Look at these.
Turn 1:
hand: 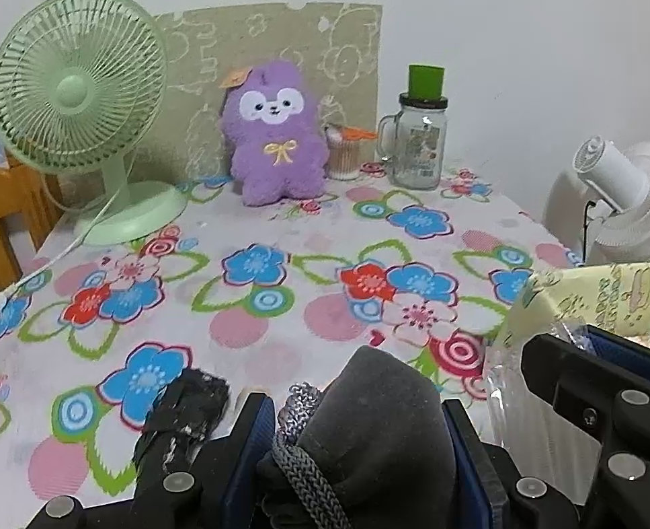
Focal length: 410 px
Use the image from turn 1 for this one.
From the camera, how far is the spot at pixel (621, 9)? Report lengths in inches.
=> 24.4
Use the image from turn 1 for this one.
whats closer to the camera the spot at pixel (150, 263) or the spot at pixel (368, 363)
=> spot at pixel (368, 363)
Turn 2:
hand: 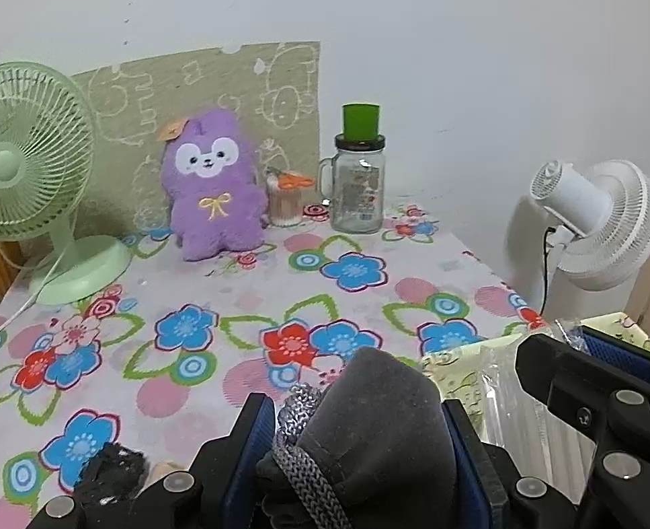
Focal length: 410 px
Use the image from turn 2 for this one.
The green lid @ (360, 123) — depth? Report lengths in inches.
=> 21.7
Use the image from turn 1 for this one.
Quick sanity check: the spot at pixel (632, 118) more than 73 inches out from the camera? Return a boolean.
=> false
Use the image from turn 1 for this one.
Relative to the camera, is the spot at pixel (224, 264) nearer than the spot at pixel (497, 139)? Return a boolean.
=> true
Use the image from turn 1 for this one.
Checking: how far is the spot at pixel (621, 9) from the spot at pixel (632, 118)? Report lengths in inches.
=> 11.3
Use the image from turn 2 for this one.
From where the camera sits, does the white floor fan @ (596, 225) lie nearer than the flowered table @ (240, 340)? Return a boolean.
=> false
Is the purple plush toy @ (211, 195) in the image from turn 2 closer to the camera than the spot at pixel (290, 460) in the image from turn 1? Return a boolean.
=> false
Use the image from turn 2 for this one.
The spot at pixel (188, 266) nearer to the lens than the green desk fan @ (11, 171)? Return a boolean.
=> false
